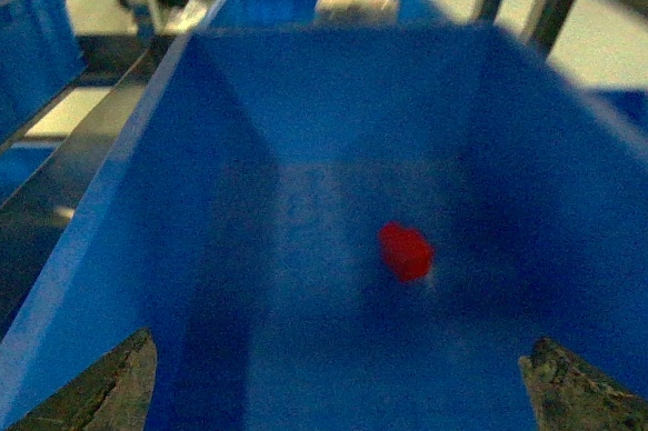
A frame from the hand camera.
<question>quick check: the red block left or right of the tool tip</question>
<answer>Right</answer>
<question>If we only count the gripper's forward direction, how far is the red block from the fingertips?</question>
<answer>Around 0.287 meters</answer>
